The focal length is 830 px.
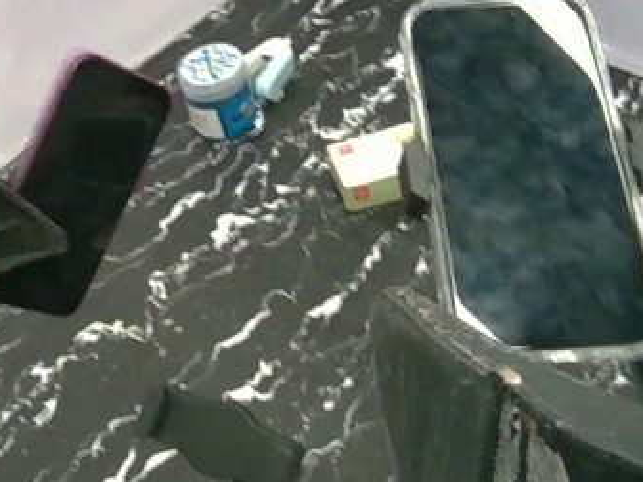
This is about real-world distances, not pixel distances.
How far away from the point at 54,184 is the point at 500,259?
0.763 feet

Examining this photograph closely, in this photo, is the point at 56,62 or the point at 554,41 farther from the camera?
the point at 56,62

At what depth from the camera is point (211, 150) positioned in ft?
2.594

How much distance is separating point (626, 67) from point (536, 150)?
0.509 metres

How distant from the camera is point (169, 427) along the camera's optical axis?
1.289 ft

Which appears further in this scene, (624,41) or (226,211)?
(624,41)

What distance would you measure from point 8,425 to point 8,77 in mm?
401

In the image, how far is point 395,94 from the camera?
807 mm

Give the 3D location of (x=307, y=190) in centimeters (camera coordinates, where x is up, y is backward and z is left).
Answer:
(4.5, -74.3, 1.6)

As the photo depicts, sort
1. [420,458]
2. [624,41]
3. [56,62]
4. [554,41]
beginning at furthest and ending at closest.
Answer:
[56,62] > [624,41] > [554,41] > [420,458]

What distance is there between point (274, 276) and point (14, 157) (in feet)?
1.083

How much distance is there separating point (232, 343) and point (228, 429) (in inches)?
10.27

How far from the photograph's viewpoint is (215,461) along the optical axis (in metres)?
0.389

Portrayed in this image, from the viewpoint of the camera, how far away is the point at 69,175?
1.401 feet

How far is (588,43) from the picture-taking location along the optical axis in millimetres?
347

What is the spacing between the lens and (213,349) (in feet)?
2.122

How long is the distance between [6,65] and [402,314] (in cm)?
80.5

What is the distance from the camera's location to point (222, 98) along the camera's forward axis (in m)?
0.759

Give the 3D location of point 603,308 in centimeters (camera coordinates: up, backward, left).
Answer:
(-2.3, -31.3, -9.7)

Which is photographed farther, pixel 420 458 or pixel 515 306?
pixel 515 306

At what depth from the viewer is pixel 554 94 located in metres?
0.339

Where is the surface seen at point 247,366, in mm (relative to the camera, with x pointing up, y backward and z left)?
(-94, -632, 58)

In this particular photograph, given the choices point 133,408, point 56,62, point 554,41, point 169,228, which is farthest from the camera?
point 56,62
